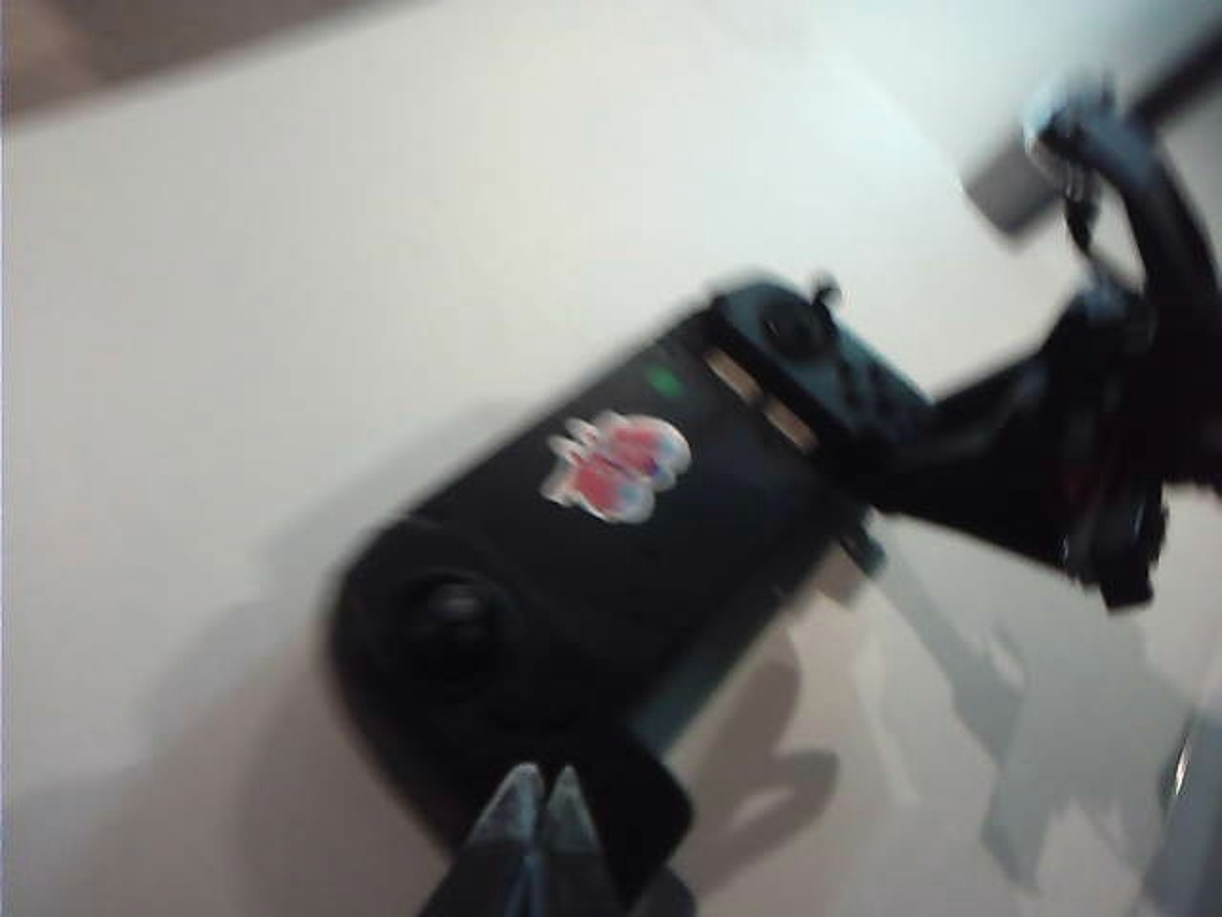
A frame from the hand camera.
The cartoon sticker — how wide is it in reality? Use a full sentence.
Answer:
Side to side, the width of the cartoon sticker is about 3.8 centimetres.
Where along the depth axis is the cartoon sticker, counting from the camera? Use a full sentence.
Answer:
The camera's distance to the cartoon sticker comes out to 26.5 centimetres.
